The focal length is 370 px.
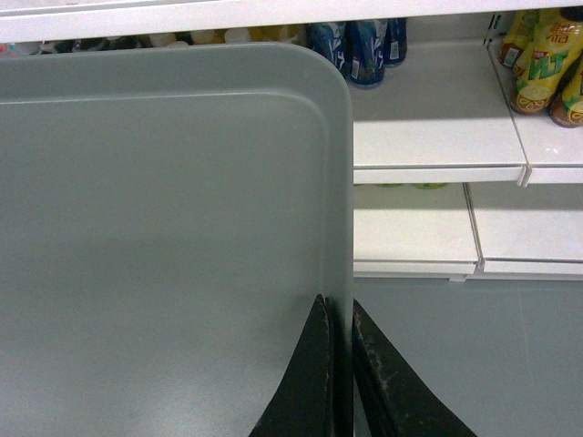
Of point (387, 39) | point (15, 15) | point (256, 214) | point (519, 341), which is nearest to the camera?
point (256, 214)

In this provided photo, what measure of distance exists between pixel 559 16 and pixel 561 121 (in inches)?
7.07

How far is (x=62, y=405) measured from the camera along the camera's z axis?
0.331ft

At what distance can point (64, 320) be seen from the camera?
11.0 cm

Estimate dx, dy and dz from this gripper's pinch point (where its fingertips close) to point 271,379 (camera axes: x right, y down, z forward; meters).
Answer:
(-0.016, 0.018, -0.005)

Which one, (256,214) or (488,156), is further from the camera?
(488,156)

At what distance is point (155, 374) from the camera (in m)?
0.099

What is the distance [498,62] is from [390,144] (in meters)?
0.325

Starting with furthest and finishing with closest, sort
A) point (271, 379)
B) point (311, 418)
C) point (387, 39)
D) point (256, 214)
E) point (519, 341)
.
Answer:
point (519, 341)
point (387, 39)
point (256, 214)
point (271, 379)
point (311, 418)

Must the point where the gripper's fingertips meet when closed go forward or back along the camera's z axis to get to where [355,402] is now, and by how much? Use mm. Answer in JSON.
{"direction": "back", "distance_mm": 21}

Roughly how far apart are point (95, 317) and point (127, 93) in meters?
0.093

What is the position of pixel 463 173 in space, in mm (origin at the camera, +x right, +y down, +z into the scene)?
(286, -89, 627)

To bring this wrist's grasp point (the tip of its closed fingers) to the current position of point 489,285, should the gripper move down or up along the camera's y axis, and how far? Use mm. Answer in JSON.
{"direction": "down", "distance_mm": 134}

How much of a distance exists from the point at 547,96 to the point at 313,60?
67.4cm

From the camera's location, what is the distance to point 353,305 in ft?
0.288

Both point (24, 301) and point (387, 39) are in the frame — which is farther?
point (387, 39)

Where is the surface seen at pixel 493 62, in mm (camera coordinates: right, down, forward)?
(408, -339, 756)

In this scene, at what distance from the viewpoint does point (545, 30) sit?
0.558 metres

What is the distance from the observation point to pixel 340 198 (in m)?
0.120

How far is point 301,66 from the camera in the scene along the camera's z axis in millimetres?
134

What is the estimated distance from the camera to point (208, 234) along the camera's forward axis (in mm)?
118

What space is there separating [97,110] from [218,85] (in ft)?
0.173

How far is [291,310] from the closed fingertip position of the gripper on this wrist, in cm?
1.1

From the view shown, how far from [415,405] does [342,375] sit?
0.025m

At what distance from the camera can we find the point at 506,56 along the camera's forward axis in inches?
28.62

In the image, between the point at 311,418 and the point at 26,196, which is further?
the point at 26,196

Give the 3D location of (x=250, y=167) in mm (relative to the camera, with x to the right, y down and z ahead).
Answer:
(-17, -20, 129)
